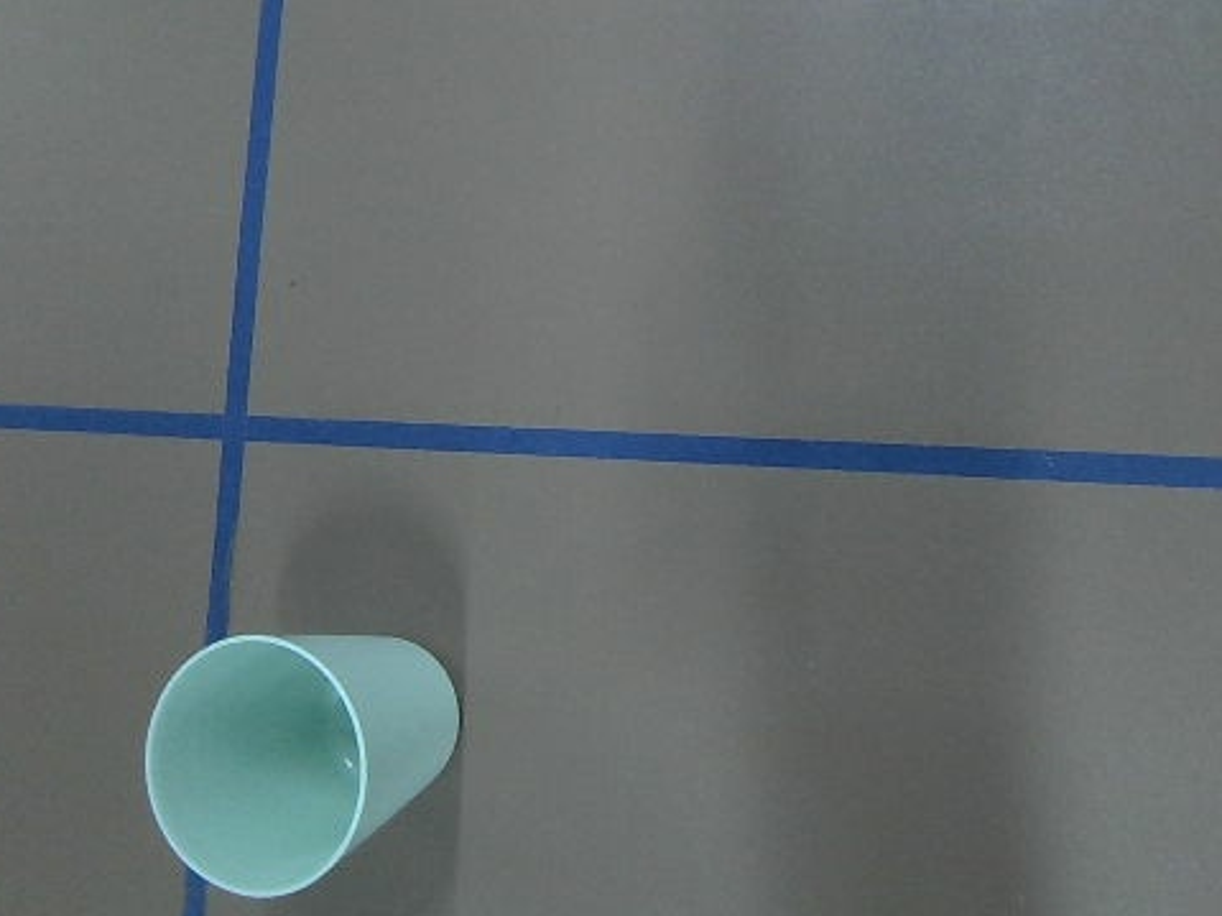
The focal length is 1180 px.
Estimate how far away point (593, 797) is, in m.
0.422
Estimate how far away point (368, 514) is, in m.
0.449
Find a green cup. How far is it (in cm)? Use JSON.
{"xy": [289, 743], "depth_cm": 42.6}
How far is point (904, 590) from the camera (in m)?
0.404
